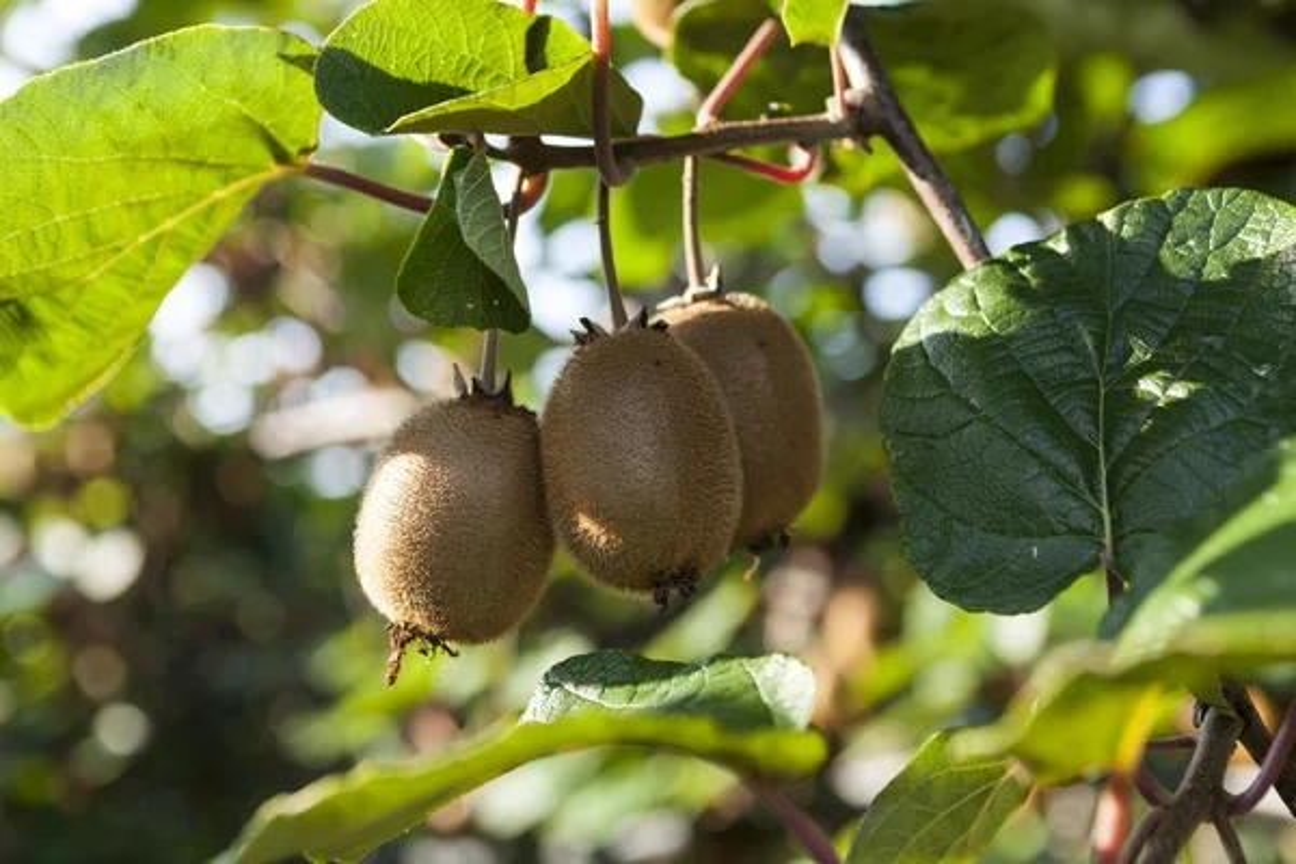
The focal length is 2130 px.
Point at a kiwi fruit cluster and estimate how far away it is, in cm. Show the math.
Location: (597, 471)
Endpoints: (359, 575), (813, 376)
Apparent size = sqrt((813 - 359)^2 + (575 - 376)^2) = 496 px
Real size ≈ 12.0 cm
Depth = focal length * real size / apparent size = 2130 * 12.0 / 496 = 51.5 cm
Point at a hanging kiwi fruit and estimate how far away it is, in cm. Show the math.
Location: (456, 523)
Endpoints: (389, 683), (484, 392)
Apparent size = sqrt((484 - 389)^2 + (683 - 392)^2) = 306 px
Real size ≈ 7.4 cm
Depth = focal length * real size / apparent size = 2130 * 7.4 / 306 = 51.5 cm
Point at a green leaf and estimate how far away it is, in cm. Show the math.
Location: (679, 690)
Endpoints: (538, 687), (813, 692)
Apparent size = sqrt((813 - 538)^2 + (692 - 687)^2) = 275 px
Real size ≈ 5.9 cm
Depth = focal length * real size / apparent size = 2130 * 5.9 / 275 = 45.7 cm
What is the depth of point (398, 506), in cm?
51.5
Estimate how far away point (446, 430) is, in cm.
52.3
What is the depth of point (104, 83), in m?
0.520
